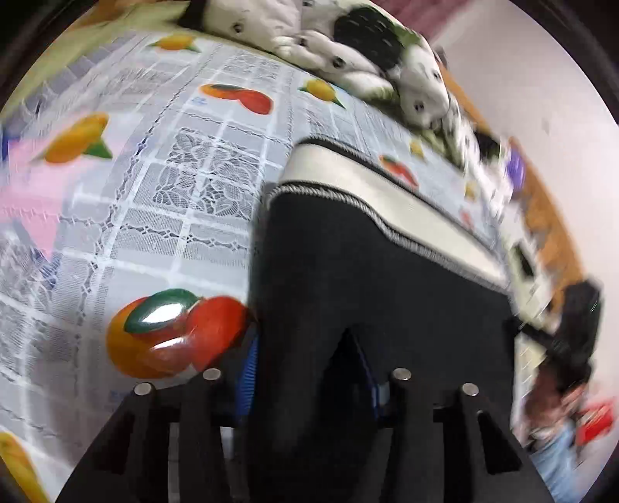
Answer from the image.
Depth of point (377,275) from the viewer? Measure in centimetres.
It's 12 cm away.
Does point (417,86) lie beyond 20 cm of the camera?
yes
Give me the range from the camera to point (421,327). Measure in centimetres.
About 12 cm.
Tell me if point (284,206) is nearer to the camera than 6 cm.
no
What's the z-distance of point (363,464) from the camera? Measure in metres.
Point (363,464) sits about 0.07 m away.
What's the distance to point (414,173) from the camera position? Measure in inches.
Depth: 14 in.
